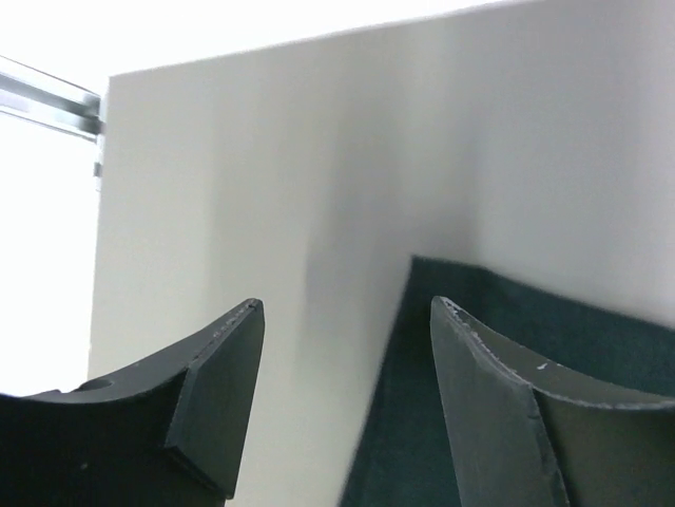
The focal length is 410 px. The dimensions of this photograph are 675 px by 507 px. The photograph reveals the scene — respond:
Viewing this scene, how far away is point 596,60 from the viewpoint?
5.82 inches

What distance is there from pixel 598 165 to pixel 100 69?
0.276 meters

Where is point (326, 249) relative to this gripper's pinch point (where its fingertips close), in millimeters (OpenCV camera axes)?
(-9, -21, 42)

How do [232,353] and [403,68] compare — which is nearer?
[232,353]

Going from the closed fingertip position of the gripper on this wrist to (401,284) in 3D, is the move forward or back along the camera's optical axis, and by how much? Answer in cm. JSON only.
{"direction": "forward", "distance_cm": 2.7}

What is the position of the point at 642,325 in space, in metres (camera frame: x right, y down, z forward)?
(0.102, 0.024, 0.139)

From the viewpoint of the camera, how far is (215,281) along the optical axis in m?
0.218

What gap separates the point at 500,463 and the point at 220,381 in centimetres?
6.5

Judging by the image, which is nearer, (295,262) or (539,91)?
(539,91)

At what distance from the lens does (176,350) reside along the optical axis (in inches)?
3.77

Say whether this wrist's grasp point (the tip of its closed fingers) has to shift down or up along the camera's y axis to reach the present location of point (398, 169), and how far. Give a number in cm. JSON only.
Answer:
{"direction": "up", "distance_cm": 5.6}

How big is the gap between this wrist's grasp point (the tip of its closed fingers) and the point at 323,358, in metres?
0.051

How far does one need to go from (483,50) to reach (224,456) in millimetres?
170

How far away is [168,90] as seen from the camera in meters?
0.237

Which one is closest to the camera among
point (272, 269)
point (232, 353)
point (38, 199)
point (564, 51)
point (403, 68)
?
point (232, 353)

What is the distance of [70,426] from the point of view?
0.160ft

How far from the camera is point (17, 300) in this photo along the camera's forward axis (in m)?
0.286

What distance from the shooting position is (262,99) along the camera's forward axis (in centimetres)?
20.9

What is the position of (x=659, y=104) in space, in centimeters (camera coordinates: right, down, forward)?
(10.9, -5.1, 14.0)

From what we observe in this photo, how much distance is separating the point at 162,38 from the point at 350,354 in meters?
0.185

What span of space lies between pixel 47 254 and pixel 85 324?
0.076 metres

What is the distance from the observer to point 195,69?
0.229 metres

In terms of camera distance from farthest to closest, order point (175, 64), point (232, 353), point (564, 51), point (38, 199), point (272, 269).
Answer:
point (38, 199) → point (175, 64) → point (272, 269) → point (564, 51) → point (232, 353)

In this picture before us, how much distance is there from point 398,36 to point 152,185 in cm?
15.9

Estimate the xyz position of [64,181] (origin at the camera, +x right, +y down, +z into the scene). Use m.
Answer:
(-0.209, -0.055, 0.306)

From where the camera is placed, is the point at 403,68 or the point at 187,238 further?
the point at 187,238

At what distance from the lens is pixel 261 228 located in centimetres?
20.7
